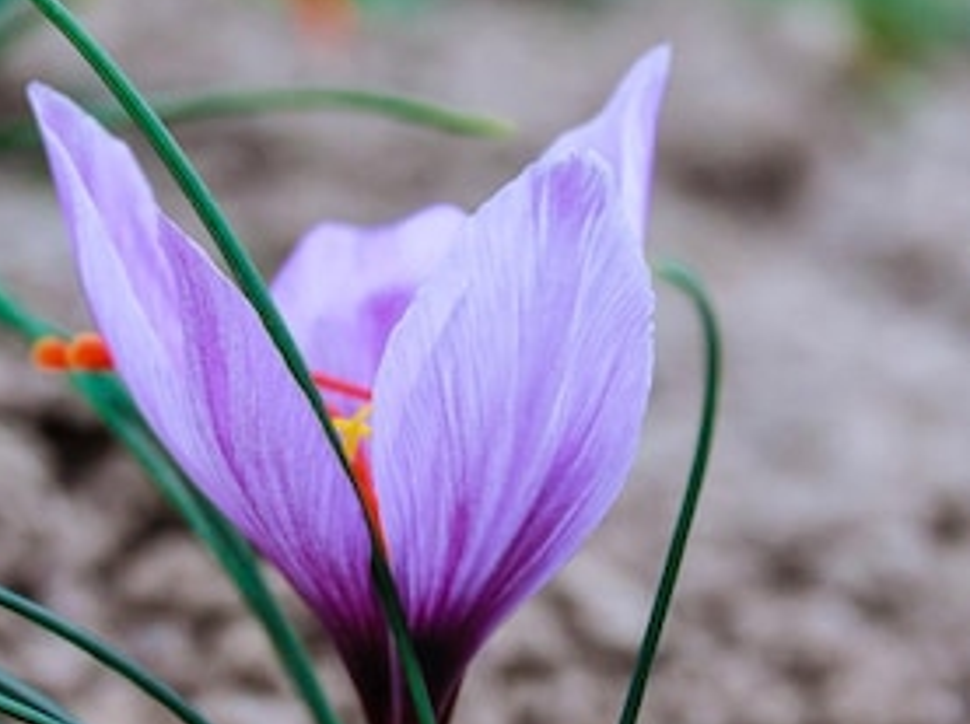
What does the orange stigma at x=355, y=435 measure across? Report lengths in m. 0.002 metres
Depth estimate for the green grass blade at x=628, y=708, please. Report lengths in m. 0.253 metres
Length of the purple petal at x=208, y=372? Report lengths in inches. 1.7 inches
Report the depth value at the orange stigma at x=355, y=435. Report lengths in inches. 9.9 inches
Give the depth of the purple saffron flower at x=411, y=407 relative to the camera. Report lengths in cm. 24.1 centimetres
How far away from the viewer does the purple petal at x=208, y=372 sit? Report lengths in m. 0.241 metres
